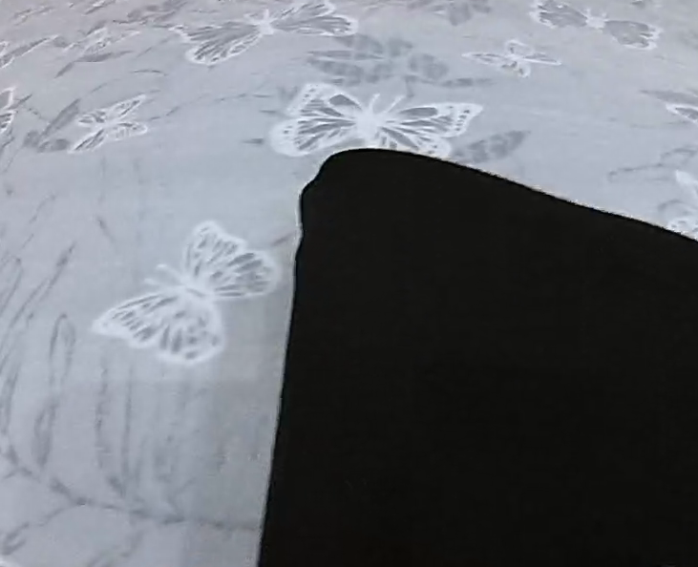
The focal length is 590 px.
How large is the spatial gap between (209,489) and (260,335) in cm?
6.4

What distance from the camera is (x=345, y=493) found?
0.466 feet

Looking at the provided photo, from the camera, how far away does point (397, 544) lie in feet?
0.432

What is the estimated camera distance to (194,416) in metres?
0.191

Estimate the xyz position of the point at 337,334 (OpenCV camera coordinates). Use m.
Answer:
(-0.003, 0.015, 0.176)

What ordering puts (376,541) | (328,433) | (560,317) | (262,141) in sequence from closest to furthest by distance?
1. (376,541)
2. (328,433)
3. (560,317)
4. (262,141)

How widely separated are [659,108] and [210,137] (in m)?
0.289

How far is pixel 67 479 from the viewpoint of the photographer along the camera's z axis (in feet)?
0.576

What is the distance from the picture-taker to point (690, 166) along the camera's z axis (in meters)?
0.299

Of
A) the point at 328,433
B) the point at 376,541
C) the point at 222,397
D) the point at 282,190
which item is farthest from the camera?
the point at 282,190

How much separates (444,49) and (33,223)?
301 millimetres

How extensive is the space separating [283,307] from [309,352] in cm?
5.6

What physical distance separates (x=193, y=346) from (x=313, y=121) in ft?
0.556

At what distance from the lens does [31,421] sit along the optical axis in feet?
0.635

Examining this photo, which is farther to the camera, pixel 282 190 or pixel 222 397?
pixel 282 190

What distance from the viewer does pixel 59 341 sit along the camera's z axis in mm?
221

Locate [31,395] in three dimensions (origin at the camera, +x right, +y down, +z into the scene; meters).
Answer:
(-0.124, 0.037, 0.202)

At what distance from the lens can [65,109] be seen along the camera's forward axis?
388 millimetres

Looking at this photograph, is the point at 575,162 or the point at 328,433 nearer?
the point at 328,433

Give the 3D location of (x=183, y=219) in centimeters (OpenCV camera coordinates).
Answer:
(-7.8, -3.3, 27.2)

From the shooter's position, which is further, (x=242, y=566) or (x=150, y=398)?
(x=150, y=398)

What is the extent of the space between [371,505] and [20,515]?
12.3cm

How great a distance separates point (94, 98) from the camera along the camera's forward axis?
15.54 inches
